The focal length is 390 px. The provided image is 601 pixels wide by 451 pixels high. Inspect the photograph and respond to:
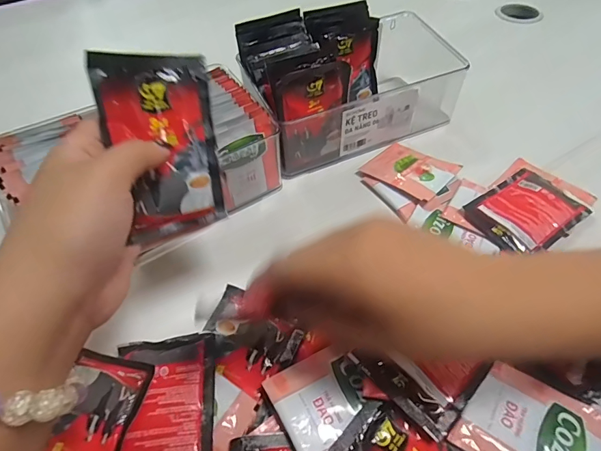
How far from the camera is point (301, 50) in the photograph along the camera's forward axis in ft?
1.162

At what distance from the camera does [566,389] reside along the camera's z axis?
0.239 meters

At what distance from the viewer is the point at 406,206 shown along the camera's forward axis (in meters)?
0.343

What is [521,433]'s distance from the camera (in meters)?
0.218

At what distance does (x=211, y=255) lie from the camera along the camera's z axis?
0.334 meters

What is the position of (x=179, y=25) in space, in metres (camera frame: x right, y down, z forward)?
(-0.381, -0.632, 1.230)

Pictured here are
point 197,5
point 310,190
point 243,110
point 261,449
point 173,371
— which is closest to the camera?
point 261,449

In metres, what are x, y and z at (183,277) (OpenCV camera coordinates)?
(-0.097, 0.043, 0.322)

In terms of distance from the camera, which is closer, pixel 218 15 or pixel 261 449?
pixel 261 449

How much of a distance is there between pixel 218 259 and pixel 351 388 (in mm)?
155

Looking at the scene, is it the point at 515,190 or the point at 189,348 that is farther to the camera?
the point at 515,190

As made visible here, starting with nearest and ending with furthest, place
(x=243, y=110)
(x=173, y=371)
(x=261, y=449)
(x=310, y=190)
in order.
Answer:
1. (x=261, y=449)
2. (x=173, y=371)
3. (x=243, y=110)
4. (x=310, y=190)

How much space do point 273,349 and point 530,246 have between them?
8.50 inches

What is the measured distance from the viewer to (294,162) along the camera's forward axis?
370 mm

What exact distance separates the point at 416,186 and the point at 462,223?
0.167 feet

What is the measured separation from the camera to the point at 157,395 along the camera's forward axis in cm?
23.8

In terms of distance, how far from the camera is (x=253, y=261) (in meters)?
0.334

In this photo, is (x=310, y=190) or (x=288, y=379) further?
(x=310, y=190)

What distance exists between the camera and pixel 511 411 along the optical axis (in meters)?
0.226

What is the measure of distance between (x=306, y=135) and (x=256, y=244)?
10.8 centimetres

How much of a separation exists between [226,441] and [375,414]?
88mm

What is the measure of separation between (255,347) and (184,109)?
0.159 m

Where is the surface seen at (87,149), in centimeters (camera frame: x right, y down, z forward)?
(-10.8, -3.8, 19.6)
